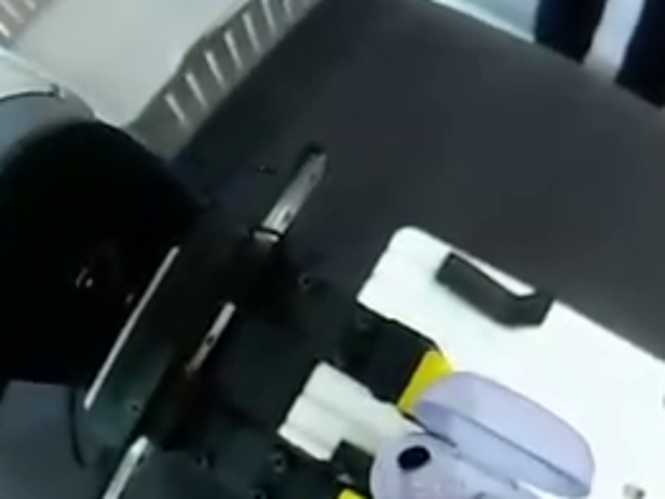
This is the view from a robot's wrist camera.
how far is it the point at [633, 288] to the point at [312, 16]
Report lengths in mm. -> 312 mm
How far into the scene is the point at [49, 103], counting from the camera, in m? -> 0.113 m
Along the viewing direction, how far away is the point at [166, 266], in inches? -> 6.0 in
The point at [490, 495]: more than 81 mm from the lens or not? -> yes
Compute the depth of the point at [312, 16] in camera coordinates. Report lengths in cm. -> 40.8 cm
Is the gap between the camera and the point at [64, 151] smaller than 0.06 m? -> no
